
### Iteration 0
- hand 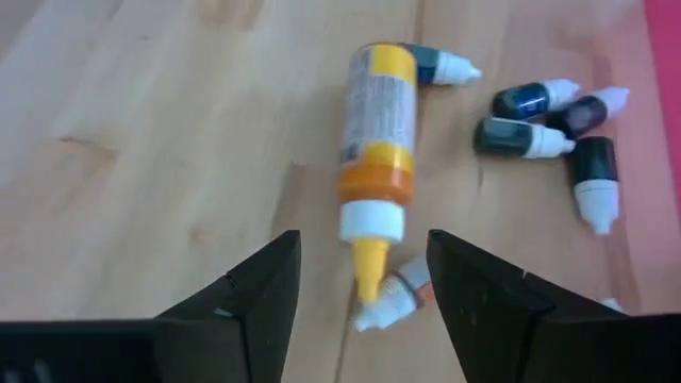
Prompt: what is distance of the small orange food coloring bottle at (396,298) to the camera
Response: 0.144 m.


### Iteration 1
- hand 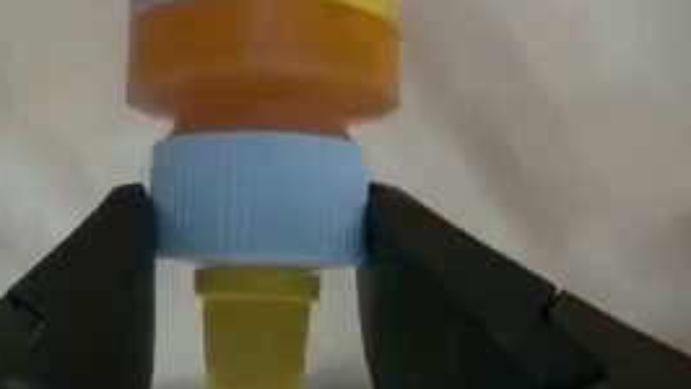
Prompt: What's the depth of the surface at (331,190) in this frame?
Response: 0.098 m.

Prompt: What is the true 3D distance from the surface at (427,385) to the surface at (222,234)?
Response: 0.026 m.

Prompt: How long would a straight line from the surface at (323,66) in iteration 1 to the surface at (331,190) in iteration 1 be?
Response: 0.014 m.


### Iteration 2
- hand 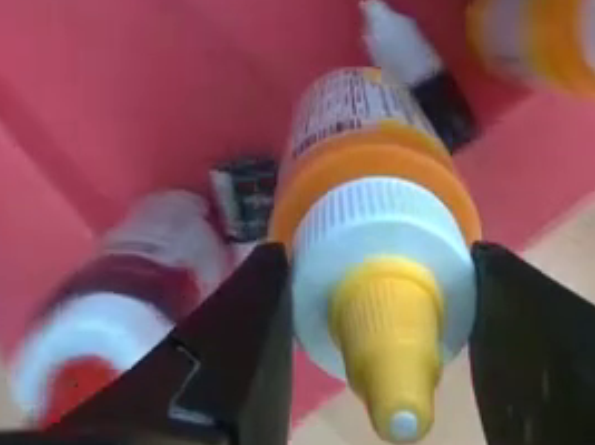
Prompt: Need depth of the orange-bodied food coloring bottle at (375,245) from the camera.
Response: 0.099 m.


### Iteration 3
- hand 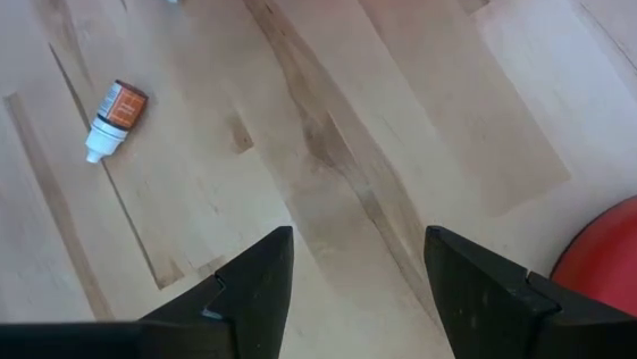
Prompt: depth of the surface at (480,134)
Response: 0.186 m.

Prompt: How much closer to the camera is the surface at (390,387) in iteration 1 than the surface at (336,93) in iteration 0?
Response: 0.099 m.

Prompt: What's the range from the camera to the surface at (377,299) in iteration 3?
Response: 0.189 m.


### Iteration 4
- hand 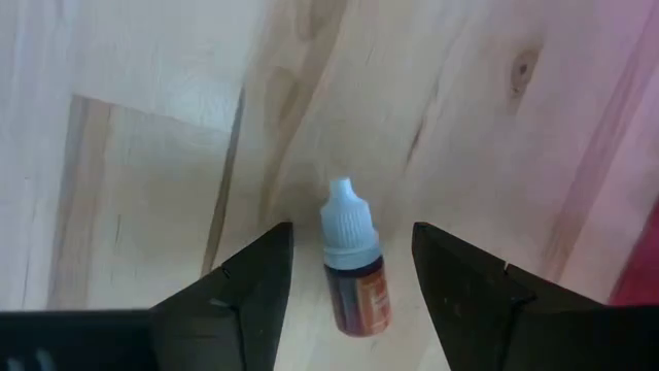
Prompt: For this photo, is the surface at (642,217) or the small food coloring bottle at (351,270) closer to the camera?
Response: The small food coloring bottle at (351,270).

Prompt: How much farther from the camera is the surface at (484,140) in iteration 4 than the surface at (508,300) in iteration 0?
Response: 0.044 m.

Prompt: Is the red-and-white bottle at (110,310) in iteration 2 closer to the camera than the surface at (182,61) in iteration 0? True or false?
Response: True.

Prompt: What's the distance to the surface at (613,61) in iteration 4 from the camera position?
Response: 0.112 m.

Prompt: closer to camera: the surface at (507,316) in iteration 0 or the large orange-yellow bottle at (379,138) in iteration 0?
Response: The surface at (507,316) in iteration 0.

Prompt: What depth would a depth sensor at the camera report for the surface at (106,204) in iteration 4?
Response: 0.099 m.

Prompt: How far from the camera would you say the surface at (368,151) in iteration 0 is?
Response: 0.150 m.

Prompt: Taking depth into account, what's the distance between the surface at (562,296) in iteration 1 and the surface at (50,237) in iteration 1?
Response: 0.278 m.

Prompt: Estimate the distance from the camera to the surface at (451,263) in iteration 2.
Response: 0.099 m.

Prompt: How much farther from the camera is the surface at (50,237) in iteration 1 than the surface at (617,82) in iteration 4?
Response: 0.211 m.

